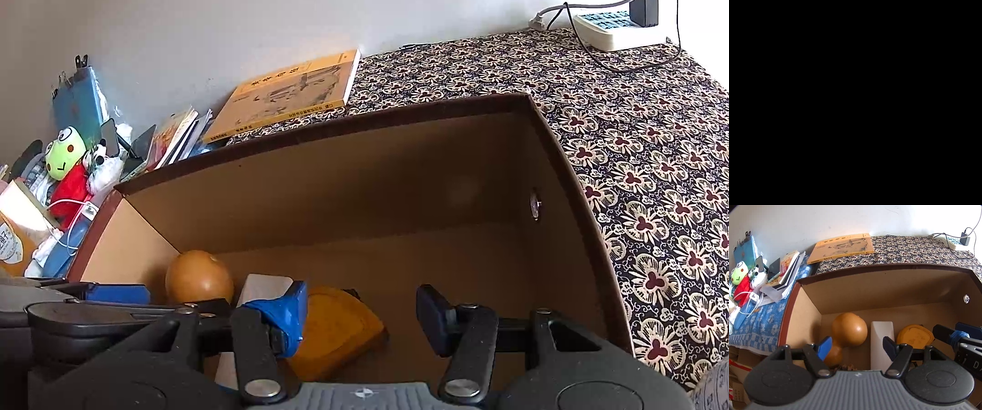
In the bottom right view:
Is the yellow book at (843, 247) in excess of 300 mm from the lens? Yep
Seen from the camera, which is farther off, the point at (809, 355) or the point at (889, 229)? The point at (889, 229)
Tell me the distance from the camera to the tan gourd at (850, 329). Approximately 171 mm
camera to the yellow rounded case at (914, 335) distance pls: Approximately 175 mm
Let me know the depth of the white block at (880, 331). Approximately 195 mm
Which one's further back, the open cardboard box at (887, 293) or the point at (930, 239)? The point at (930, 239)
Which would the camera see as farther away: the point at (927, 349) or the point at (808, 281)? The point at (808, 281)
